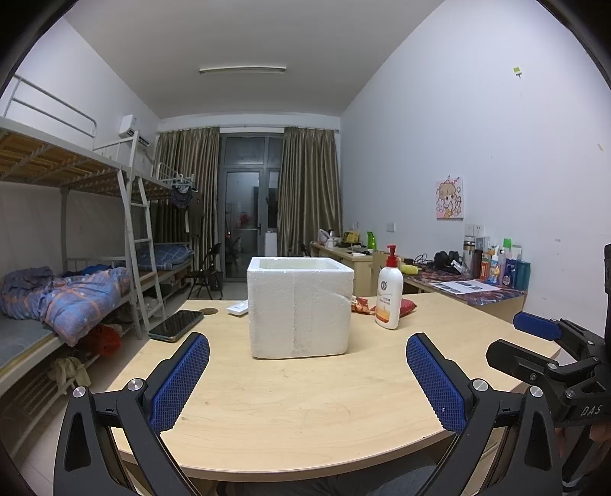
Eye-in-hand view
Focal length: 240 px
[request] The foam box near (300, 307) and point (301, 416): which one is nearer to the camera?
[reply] point (301, 416)
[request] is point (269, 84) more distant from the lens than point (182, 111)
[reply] no
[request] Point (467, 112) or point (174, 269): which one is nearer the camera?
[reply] point (467, 112)
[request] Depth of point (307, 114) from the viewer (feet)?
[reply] 11.9
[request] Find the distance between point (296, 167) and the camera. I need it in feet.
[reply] 12.3
